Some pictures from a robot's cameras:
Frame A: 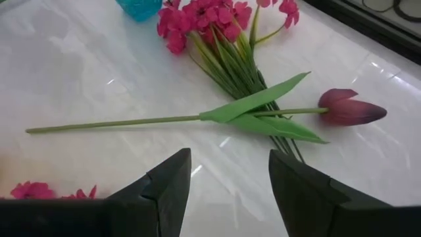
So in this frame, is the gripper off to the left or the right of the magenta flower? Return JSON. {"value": "left"}
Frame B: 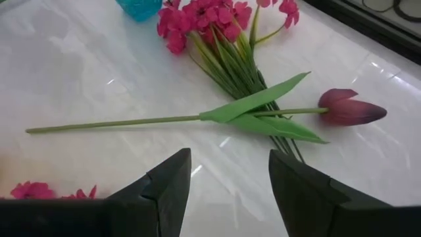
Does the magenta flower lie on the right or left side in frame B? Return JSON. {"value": "right"}
